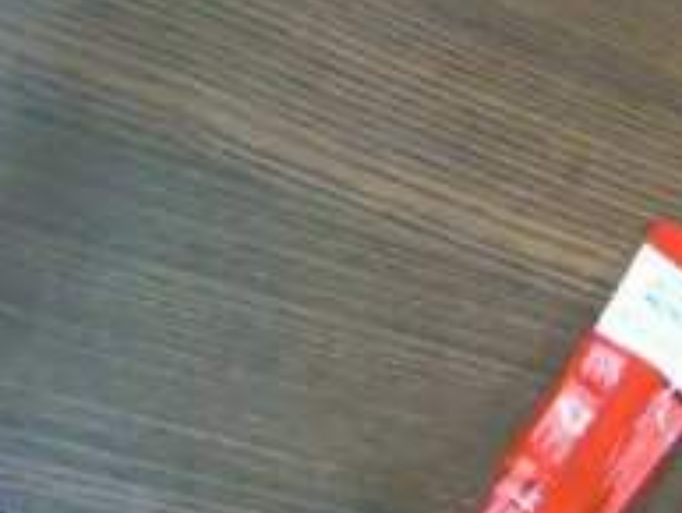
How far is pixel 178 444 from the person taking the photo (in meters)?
0.261

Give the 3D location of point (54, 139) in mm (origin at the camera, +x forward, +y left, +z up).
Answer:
(261, 59, 25)

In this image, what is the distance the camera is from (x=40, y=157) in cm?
26.1

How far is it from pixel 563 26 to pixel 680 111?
1.39 inches

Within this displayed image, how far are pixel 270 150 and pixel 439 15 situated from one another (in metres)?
0.050

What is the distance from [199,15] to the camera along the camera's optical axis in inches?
10.36

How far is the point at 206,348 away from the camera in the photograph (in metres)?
0.262

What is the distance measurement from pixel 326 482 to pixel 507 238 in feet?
0.219

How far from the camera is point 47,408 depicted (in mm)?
260

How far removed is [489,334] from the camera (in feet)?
0.869

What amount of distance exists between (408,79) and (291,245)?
0.046 meters

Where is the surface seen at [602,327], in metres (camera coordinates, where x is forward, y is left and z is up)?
(0.260, -0.060, -0.017)

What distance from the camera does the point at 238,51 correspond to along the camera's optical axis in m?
0.263

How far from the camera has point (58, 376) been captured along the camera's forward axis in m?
0.260

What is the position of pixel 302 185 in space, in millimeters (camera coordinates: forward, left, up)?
(264, 8, 16)

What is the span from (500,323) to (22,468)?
10.4 cm

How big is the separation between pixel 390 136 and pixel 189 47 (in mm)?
48

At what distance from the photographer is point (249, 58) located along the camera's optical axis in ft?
0.865
